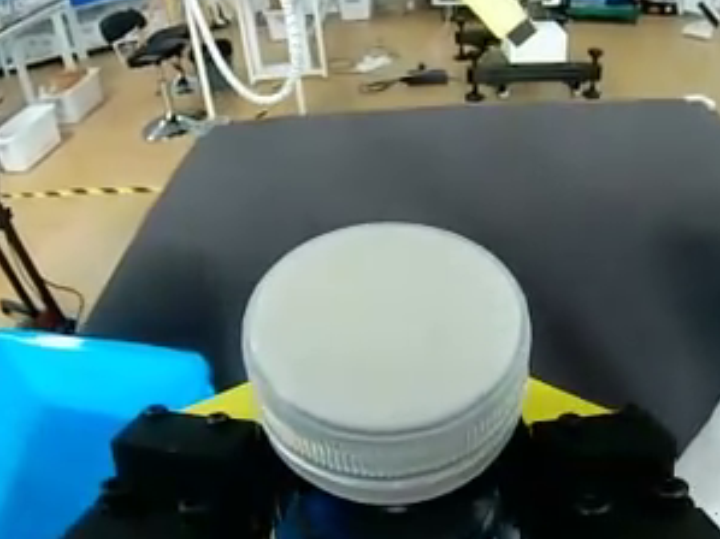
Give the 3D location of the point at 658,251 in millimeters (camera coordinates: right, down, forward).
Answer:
(244, -8, 369)

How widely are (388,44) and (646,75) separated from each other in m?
1.614

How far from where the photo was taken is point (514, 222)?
1.385 ft

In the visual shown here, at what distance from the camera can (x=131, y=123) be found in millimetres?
2534

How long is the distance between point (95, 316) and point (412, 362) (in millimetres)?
394

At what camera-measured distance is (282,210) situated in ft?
1.539

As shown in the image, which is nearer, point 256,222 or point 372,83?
point 256,222

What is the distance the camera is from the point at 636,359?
301 millimetres

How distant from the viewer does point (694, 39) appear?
2730 millimetres

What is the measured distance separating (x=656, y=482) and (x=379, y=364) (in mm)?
49

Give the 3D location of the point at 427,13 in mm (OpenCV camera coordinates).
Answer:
(484, -1930, 3479)

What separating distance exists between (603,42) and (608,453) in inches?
134.97

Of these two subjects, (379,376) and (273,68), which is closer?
(379,376)

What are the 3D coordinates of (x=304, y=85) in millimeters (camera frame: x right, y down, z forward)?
(-321, -1005, 2676)

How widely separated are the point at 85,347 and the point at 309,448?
9.99 inches

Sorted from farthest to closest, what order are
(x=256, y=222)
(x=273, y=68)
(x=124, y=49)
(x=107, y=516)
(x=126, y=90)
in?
1. (x=126, y=90)
2. (x=273, y=68)
3. (x=124, y=49)
4. (x=256, y=222)
5. (x=107, y=516)

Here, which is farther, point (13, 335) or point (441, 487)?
point (13, 335)

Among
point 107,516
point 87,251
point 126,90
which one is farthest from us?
point 126,90

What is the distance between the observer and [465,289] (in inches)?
3.07

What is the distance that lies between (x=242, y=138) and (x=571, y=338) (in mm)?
440

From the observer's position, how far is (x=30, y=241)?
1830 mm

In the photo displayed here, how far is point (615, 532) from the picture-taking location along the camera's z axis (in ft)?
0.195

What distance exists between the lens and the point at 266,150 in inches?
22.05
